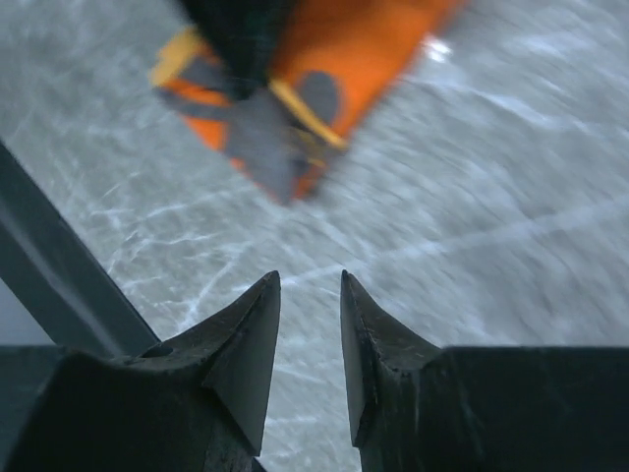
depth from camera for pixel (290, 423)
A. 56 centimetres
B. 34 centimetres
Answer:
B
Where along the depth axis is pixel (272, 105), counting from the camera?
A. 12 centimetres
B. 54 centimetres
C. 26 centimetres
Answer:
C
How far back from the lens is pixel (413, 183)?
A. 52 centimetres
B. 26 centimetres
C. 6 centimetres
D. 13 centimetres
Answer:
B
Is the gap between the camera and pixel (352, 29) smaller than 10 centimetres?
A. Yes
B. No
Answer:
B
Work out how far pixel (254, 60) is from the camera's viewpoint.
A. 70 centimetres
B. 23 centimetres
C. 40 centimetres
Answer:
B
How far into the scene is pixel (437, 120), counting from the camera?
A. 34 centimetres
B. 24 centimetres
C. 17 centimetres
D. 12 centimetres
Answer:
B
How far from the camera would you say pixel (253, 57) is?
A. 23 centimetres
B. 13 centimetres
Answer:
A
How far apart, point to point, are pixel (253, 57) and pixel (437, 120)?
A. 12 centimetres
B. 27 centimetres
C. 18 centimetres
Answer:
A
